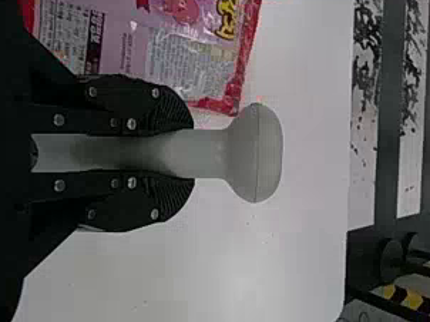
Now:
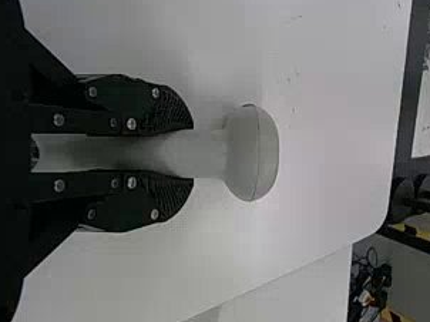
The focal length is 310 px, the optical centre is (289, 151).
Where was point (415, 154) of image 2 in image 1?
[400, 214]
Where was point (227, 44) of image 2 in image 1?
[200, 214]
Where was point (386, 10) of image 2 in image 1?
[326, 152]
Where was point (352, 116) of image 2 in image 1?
[302, 236]
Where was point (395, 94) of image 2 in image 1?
[340, 209]
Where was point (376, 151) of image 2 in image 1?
[327, 257]
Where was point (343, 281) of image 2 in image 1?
out of view
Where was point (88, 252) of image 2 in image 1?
out of view
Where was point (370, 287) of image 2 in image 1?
out of view
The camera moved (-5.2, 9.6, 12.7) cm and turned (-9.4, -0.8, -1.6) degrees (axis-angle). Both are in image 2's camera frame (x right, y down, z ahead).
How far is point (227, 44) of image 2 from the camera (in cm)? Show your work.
In image 1: (200, 214)
Lens distortion: small
Without the rotation = (200, 214) rotated by (9.4, 0.8, 1.6) degrees = (205, 160)
Shift in y = 160 - 44 = 116 px
Pixels from centre = 160 - 151 = 9 px
Depth = (focal length * move down - pixels from centre * move ahead) / shift = (310 * 9.6 - 9 * 12.7) / 116 = (2976 - 114.3) / 116 = 2861.7 / 116 = 24.7 cm
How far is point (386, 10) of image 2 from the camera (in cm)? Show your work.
In image 1: (326, 152)
Lens distortion: small
Without the rotation = (326, 152) rotated by (9.4, 0.8, 1.6) degrees = (332, 102)
Shift in y = 102 - 10 = 92 px
Pixels from centre = 102 - 151 = -49 px
Depth = (focal length * move down - pixels from centre * move ahead) / shift = (310 * 9.6 - (-49) * 12.7) / 92 = (2976 - (-622.3)) / 92 = 3598.3 / 92 = 39.1 cm
